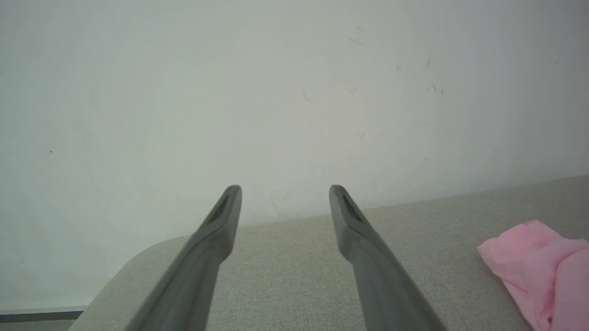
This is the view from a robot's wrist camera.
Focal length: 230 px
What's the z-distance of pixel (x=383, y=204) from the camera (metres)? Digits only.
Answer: 0.581
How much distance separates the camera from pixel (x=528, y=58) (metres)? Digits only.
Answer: 0.459
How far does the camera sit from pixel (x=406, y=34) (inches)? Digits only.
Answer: 17.2
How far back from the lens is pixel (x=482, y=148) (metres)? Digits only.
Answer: 0.528
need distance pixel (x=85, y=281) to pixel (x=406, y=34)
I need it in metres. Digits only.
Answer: 1.103
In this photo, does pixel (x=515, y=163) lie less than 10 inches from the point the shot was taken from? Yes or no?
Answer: no
